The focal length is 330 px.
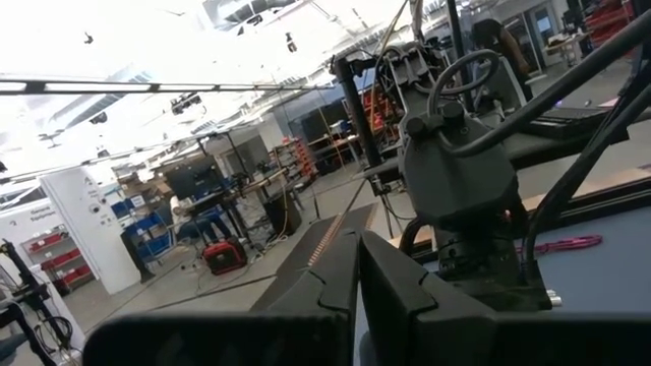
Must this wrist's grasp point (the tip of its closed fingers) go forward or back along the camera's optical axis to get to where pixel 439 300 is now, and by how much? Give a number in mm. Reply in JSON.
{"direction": "back", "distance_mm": 48}

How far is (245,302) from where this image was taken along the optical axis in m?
2.840

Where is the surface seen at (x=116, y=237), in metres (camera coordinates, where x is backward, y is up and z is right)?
(-4.415, -0.686, -2.864)

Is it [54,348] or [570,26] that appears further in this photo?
[570,26]

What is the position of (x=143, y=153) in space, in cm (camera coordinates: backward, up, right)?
(-464.9, 47.8, -261.8)

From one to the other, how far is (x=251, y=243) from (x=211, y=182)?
895 millimetres

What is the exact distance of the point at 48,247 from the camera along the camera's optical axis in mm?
4402

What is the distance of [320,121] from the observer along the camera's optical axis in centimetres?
510.0

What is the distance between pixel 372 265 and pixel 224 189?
4054 millimetres

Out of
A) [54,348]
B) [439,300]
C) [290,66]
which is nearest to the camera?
[439,300]

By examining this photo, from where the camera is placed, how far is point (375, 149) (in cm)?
116.7

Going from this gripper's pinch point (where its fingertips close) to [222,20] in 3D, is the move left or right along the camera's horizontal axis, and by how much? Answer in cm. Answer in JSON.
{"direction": "left", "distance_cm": 110.0}

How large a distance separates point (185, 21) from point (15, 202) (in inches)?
123.77

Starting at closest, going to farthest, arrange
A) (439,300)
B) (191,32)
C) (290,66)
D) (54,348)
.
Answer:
(439,300) < (54,348) < (191,32) < (290,66)

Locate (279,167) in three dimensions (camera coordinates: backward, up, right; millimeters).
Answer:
(-4891, 287, -727)

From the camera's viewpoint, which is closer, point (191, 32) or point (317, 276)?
point (317, 276)

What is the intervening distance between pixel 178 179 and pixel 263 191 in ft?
3.812

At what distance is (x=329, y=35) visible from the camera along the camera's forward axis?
447.6 centimetres

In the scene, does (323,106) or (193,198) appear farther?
(323,106)

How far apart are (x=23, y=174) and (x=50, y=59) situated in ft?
5.864

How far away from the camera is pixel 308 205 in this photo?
4.916m

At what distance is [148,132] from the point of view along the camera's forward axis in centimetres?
459.0

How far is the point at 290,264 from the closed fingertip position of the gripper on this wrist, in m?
3.258

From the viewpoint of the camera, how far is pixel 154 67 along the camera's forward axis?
11.651 feet

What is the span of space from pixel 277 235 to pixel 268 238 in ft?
0.444

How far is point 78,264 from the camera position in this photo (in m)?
4.582

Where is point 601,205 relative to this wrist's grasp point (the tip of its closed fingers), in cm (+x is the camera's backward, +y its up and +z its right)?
(-52.9, -1.9, 52.6)
